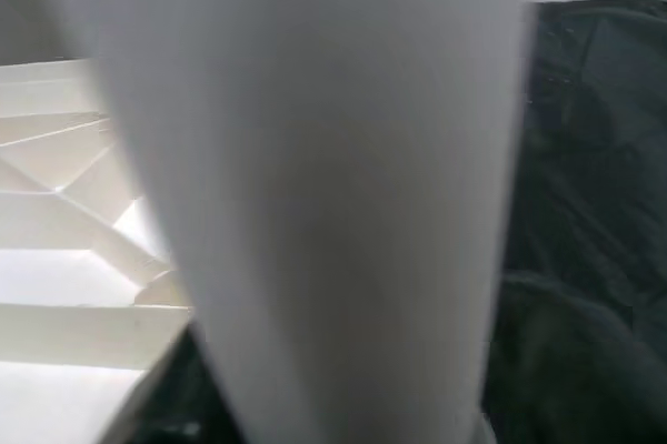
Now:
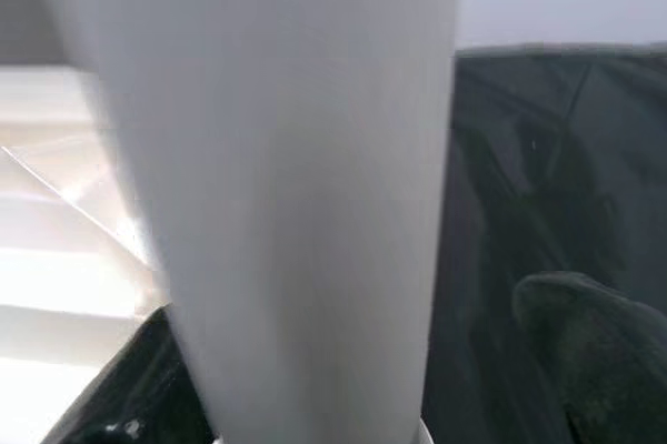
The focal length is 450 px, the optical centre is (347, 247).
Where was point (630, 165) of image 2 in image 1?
[651, 112]
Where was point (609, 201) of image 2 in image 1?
[632, 149]
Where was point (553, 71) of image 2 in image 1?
[558, 26]
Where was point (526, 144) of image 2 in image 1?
[536, 99]
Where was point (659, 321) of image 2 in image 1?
out of view
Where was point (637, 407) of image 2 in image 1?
on the gripper
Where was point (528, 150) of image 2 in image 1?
[539, 105]
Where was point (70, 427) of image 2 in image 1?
on the gripper
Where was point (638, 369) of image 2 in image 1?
on the gripper
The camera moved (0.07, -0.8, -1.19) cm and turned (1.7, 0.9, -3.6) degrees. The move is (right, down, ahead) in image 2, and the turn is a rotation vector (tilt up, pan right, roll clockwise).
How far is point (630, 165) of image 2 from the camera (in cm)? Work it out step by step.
Match in image 1: (651, 112)
Lens distortion: small
With the camera's turn undone = (651, 112) rotated by (-1.7, -0.9, 3.6) degrees = (646, 146)
Disparity in y = 146 − 165 = -19 px
Pixels from centre = 146 − 247 = -101 px
Depth = (focal length × move down − pixels from centre × move ahead) ÷ disparity = (450 × (-0.8) − (-101) × (-1.19)) ÷ (-19) = (-360 − 120.19) ÷ (-19) = -480.19 ÷ (-19) = 25.3 cm
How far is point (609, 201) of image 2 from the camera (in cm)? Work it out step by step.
Match in image 1: (632, 149)
Lens distortion: small
With the camera's turn undone = (632, 149) rotated by (-1.7, -0.9, 3.6) degrees = (626, 181)
Disparity in y = 181 − 201 = -20 px
Pixels from centre = 181 − 247 = -66 px
Depth = (focal length × move down − pixels from centre × move ahead) ÷ disparity = (450 × (-0.8) − (-66) × (-1.19)) ÷ (-20) = (-360 − 78.54) ÷ (-20) = -438.54 ÷ (-20) = 21.9 cm
